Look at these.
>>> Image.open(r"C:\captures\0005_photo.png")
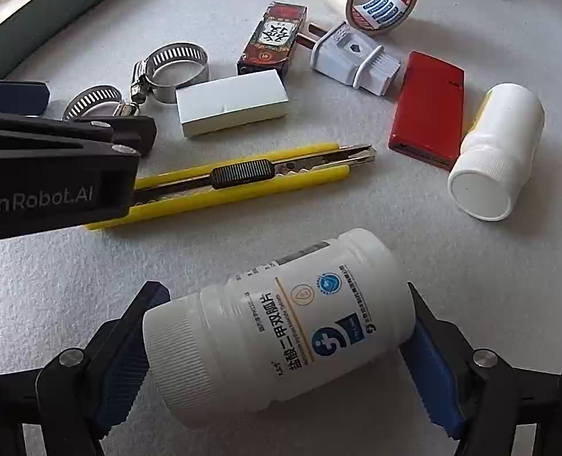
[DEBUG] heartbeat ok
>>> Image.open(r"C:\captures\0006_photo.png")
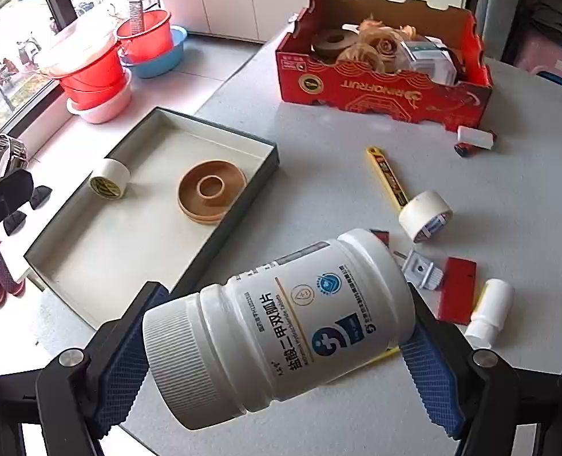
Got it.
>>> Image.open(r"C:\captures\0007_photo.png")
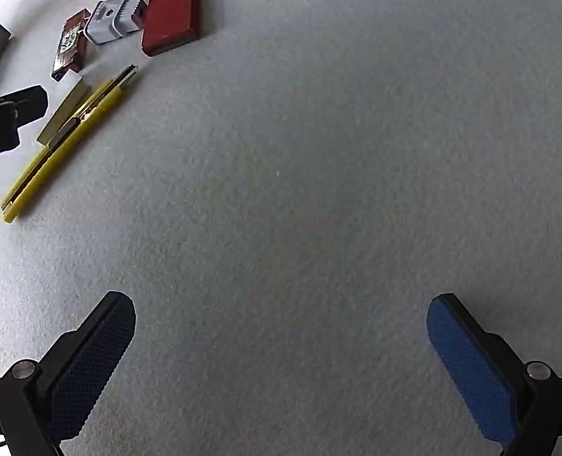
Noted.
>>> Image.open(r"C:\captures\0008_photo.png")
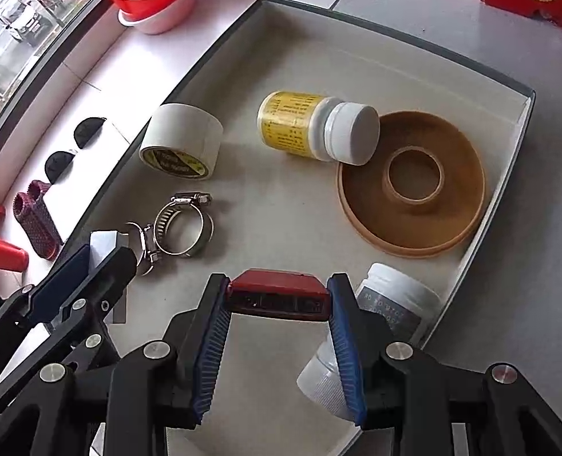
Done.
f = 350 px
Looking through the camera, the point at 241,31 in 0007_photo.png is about 167 mm away.
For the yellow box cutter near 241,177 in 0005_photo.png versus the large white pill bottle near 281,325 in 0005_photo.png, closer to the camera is the large white pill bottle.
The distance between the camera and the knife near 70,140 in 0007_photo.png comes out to 170 mm.
